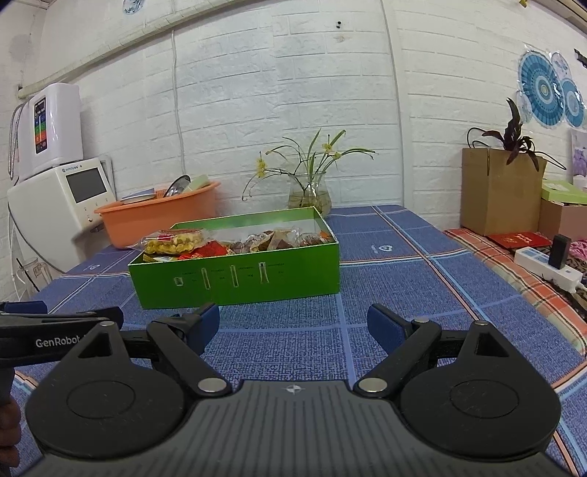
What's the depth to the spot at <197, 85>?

711 mm

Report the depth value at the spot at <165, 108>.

735 mm

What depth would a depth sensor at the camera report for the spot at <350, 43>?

652 mm

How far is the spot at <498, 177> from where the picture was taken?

600 mm

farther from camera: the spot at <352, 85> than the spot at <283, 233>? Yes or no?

yes

